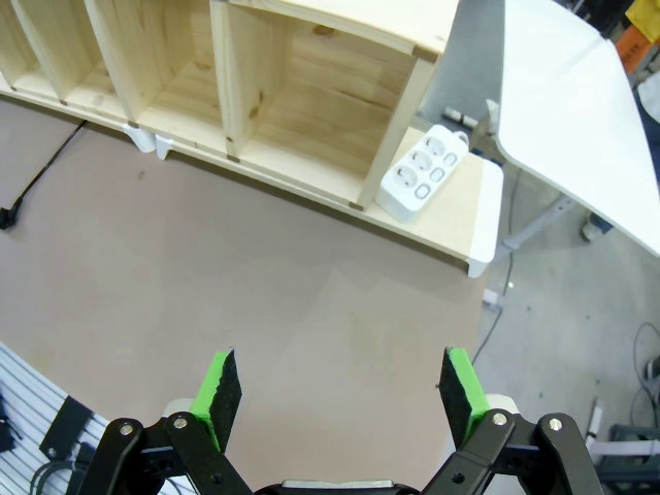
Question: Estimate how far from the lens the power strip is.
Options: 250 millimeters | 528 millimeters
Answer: 528 millimeters

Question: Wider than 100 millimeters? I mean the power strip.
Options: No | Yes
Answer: No

